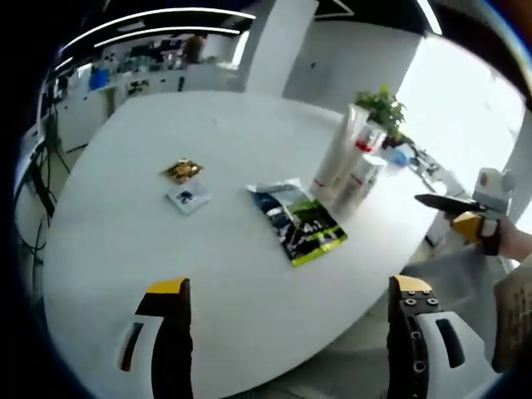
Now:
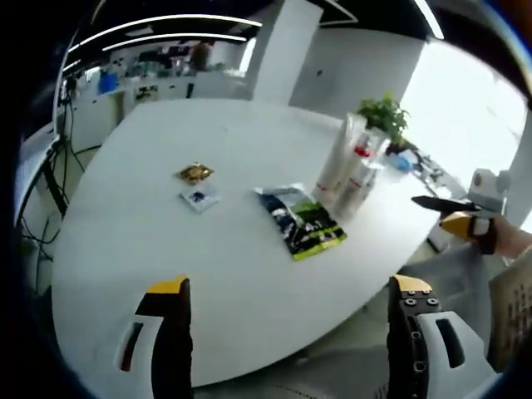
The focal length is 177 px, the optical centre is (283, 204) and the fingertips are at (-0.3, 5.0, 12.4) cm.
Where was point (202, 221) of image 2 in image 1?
[192, 223]
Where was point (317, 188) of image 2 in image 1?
[314, 184]
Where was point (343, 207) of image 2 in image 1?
[343, 205]
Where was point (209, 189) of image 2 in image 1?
[198, 188]
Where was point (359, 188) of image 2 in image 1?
[360, 185]
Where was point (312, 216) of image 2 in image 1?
[310, 216]
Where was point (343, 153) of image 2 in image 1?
[344, 147]
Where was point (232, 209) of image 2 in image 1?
[224, 209]
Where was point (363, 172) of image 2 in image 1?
[365, 168]
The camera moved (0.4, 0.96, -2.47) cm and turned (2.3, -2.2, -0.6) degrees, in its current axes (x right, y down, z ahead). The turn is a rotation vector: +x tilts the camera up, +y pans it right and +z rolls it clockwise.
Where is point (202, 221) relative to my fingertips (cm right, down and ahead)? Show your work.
Same point in image 1: (192, 223)
Lens distortion: small
With the camera's turn undone = (192, 223) rotated by (-2.3, 2.2, 0.6) degrees = (200, 229)
Parallax in y = 229 - 221 = 8 px, too small to triangulate
Depth ≈ 24.6 cm
Right of the camera ≈ -12.2 cm
Down from the camera ≈ 2.5 cm
From the fingertips = (right, down, depth) - fingertips = (-12.2, 2.5, 24.6) - (-0.3, 5.0, 12.4) = (-11.9, -2.5, 12.2) cm
Would closing now pinch that exact spot? no
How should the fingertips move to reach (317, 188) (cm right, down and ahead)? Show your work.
Same point in image 1: (314, 184)
Lens distortion: small
With the camera's turn undone = (314, 184) rotated by (-2.3, 2.2, 0.6) degrees = (321, 191)
Parallax in x = 321 - 317 = 4 px, too small to triangulate
Depth ≈ 35.2 cm
Right of the camera ≈ 6.9 cm
Down from the camera ≈ -3.3 cm
From the fingertips = (right, down, depth) - fingertips = (6.9, -3.3, 35.2) - (-0.3, 5.0, 12.4) = (7.2, -8.3, 22.8) cm
Would closing now pinch that exact spot? no
